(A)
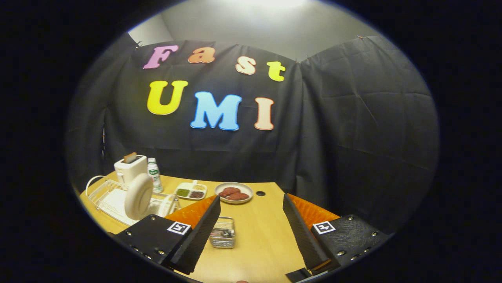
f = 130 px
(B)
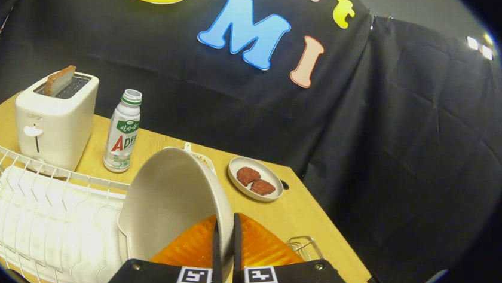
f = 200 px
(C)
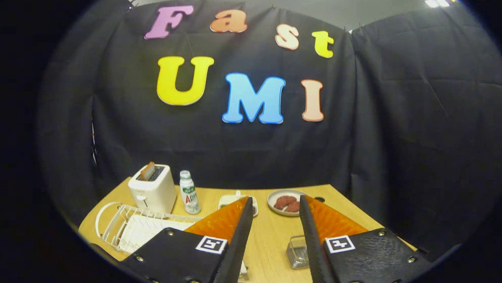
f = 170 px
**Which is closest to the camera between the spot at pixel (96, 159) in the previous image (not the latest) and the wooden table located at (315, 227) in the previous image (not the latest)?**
The spot at pixel (96, 159) in the previous image (not the latest).

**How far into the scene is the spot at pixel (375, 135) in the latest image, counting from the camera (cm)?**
87.8 cm.

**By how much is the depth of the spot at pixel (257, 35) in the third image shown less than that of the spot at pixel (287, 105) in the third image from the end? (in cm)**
27.2 cm.

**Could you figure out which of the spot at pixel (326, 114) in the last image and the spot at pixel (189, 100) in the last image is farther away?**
The spot at pixel (326, 114) in the last image.

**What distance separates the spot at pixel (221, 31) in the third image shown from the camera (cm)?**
71.3 cm.

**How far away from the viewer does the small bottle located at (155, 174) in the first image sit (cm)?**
47.7 cm.

